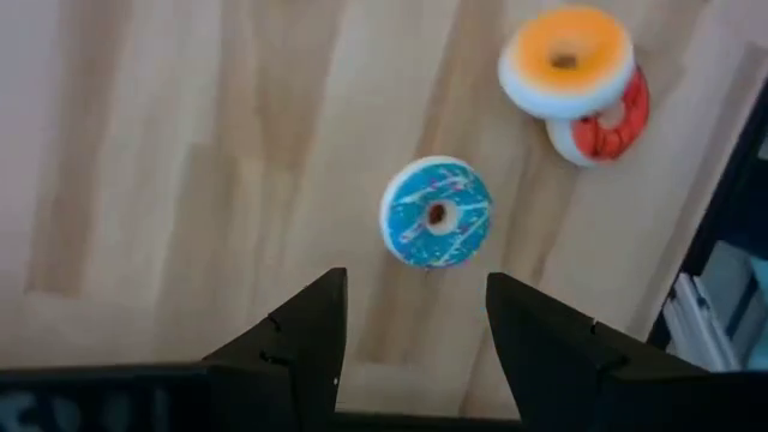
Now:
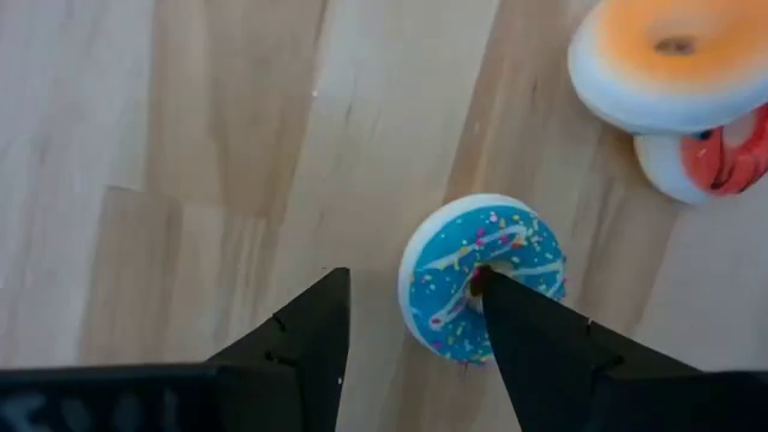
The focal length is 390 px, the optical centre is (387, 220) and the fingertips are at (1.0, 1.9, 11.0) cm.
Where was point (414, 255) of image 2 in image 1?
[391, 194]
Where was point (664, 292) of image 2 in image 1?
[569, 229]
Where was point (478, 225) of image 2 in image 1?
[432, 175]
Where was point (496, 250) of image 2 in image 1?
[444, 192]
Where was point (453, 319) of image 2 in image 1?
[415, 236]
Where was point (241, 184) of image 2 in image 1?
[277, 145]
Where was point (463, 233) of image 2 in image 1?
[423, 180]
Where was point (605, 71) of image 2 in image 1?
[521, 79]
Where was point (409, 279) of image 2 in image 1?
[387, 209]
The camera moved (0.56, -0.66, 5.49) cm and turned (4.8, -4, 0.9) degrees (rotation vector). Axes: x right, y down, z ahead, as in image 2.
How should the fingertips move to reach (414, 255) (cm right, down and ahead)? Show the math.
In image 1: (391, 194)
Lens distortion: small
With the camera's turn undone = (391, 194) rotated by (-4.8, 4, -0.9) degrees = (418, 226)
Shift in y = 226 - 255 = -29 px
Pixels from centre = 226 - 220 = 6 px
Depth = (focal length * move down - pixels from centre * move ahead) / shift = (390 * (-0.66) - 6 * 5.49) / (-29) = (-257.4 - 32.94) / (-29) = -290.34 / (-29) = 10.0 cm
Right of the camera = (x - centre x) * depth / focal length = (414 - 387) * 10.0 / 390 = 0.7 cm
Down from the camera = (y - centre y) * depth / focal length = (255 - 220) * 10.0 / 390 = 0.9 cm
From the fingertips = (right, down, depth) - fingertips = (0.7, 0.9, 10.0) - (1.0, 1.9, 11.0) = (-0.3, -1.0, -1.0) cm
Would the fingertips close on that exact spot? maybe
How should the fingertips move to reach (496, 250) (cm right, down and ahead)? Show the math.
In image 1: (444, 192)
Lens distortion: small
With the camera's turn undone = (444, 192) rotated by (-4.8, 4, -0.9) degrees = (472, 223)
Shift in y = 223 - 250 = -27 px
Pixels from centre = 223 - 220 = 3 px
Depth = (focal length * move down - pixels from centre * move ahead) / shift = (390 * (-0.66) - 3 * 5.49) / (-27) = (-257.4 - 16.47) / (-27) = -273.87 / (-27) = 10.1 cm
Right of the camera = (x - centre x) * depth / focal length = (496 - 387) * 10.1 / 390 = 2.8 cm
Down from the camera = (y - centre y) * depth / focal length = (250 - 220) * 10.1 / 390 = 0.8 cm
From the fingertips = (right, down, depth) - fingertips = (2.8, 0.8, 10.1) - (1.0, 1.9, 11.0) = (1.8, -1.1, -0.9) cm
Would the fingertips close on that exact spot? maybe
